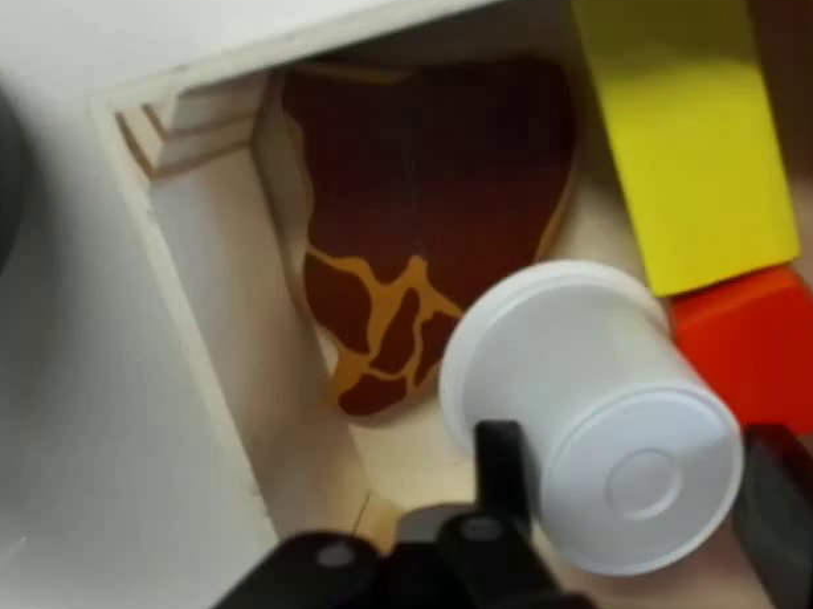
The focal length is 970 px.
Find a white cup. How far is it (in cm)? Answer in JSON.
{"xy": [564, 363], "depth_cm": 17.6}
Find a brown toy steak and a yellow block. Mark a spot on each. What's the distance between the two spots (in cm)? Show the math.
Brown toy steak: at (434, 144), depth ≈ 20.4 cm
Yellow block: at (664, 16), depth ≈ 17.9 cm
Offset in the image plane ≈ 4.6 cm
Depth offset = 20.4 - 17.9 = 2.5 cm
Total distance = sqrt(offset in the image plane^2 + depth offset^2) = sqrt(4.6^2 + 2.5^2) = 5.2 cm
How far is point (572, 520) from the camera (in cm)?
16.3
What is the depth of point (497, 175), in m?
0.206
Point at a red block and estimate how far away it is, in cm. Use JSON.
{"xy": [769, 350], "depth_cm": 19.4}
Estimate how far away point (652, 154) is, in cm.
18.7
